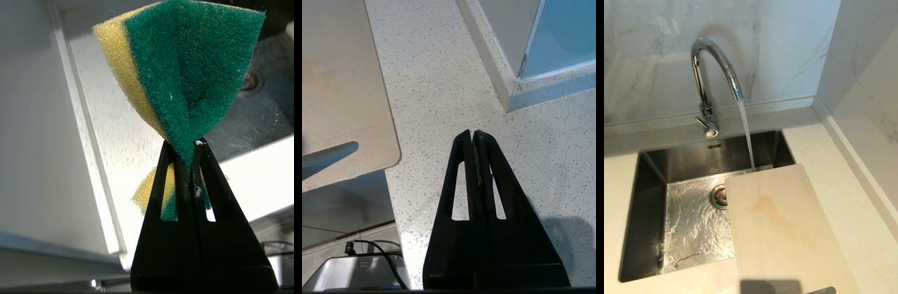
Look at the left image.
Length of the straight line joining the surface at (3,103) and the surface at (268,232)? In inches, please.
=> 45.0
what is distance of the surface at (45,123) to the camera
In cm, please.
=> 32.2
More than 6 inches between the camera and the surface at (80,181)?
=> yes
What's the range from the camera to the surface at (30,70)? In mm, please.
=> 344
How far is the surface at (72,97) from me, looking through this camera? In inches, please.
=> 18.4
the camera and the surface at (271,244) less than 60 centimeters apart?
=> no
